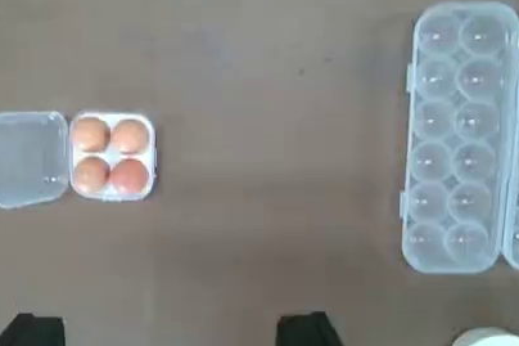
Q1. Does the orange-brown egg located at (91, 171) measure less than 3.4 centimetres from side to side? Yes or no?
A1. no

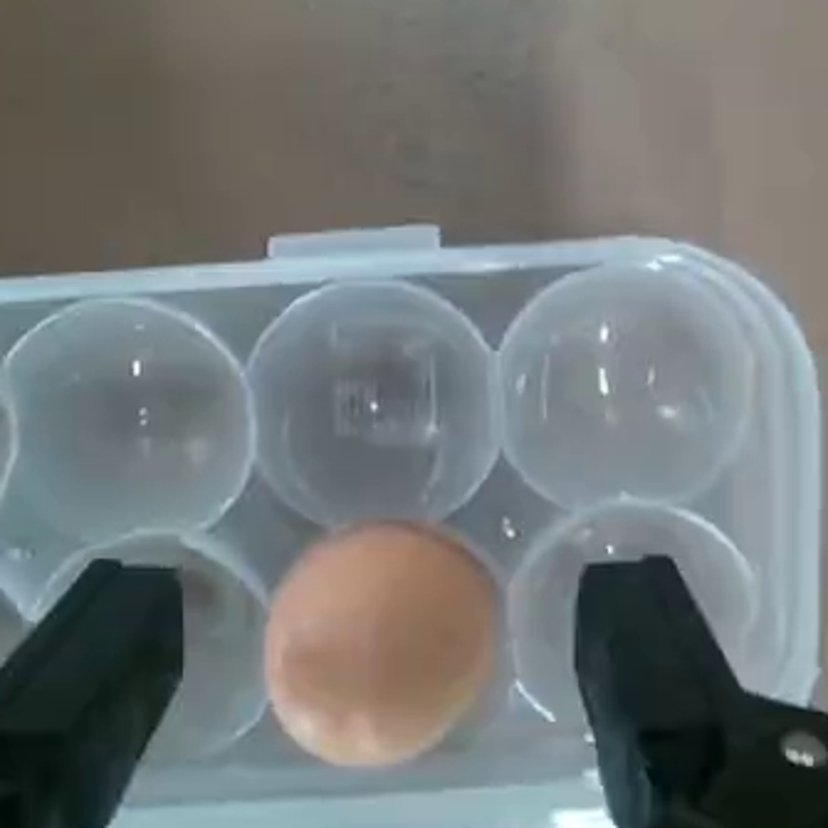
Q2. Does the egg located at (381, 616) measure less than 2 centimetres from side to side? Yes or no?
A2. no

